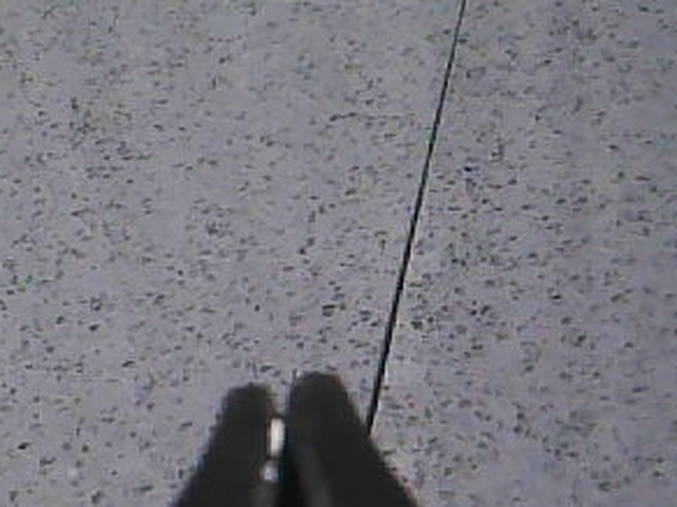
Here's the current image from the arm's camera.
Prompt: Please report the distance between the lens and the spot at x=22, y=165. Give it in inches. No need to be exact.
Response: 14 in

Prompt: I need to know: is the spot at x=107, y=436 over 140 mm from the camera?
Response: yep

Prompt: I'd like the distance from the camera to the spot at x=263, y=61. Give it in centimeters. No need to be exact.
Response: 38 cm

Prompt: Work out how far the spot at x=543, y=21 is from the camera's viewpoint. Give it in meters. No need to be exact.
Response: 0.39 m

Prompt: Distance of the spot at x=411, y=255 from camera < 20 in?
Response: yep

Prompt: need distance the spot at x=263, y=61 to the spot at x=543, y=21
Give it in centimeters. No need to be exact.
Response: 10 cm

